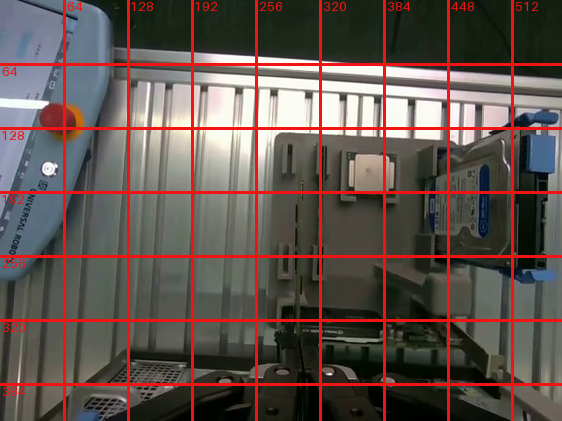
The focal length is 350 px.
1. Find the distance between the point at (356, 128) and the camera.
39.5 cm.
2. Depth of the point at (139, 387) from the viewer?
31.7 cm.
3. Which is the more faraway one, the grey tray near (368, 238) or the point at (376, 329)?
The grey tray near (368, 238).
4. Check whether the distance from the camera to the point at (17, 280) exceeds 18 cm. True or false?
True.
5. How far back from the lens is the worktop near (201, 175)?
38.8 cm.
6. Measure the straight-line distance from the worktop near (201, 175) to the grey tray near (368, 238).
19.9 cm.
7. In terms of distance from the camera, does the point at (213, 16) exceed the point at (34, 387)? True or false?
True.
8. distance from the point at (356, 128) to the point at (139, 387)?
34.8 cm.
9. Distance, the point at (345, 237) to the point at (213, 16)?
118.3 cm.
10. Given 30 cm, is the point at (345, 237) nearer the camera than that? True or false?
False.
